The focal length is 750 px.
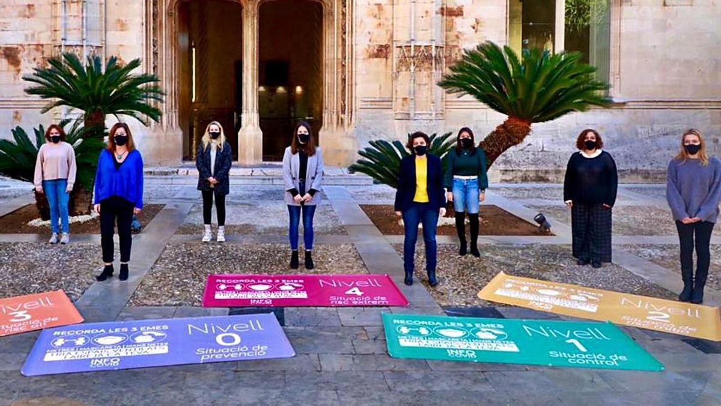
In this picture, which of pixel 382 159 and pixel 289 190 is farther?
pixel 382 159

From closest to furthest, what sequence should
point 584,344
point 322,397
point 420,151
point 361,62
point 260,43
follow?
point 322,397
point 584,344
point 420,151
point 361,62
point 260,43

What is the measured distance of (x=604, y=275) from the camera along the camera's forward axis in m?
8.70

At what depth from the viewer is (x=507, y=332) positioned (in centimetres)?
622

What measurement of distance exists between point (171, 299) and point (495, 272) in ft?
12.2

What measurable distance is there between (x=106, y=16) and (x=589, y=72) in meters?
12.5

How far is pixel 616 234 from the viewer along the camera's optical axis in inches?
458

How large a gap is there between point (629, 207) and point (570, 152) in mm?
5021

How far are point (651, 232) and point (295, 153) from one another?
627 centimetres

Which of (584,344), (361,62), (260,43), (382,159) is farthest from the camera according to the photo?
(260,43)

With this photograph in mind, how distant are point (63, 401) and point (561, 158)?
16982 millimetres

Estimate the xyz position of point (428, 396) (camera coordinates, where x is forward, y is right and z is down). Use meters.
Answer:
(4.78, 0.43, 1.24)

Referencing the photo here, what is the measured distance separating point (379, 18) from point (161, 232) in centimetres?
1028

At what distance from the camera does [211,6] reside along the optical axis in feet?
90.7

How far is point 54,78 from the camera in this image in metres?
12.4

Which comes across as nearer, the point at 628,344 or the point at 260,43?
the point at 628,344

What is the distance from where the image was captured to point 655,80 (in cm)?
1978

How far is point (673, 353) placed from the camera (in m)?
5.78

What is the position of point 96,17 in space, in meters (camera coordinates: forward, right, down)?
(18.72, -6.63, -4.65)

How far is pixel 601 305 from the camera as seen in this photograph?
23.6 ft

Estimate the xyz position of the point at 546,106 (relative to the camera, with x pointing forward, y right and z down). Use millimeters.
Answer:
(12250, 3055, -1589)

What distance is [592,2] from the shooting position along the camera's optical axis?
20.2m

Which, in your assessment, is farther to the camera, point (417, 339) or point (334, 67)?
point (334, 67)
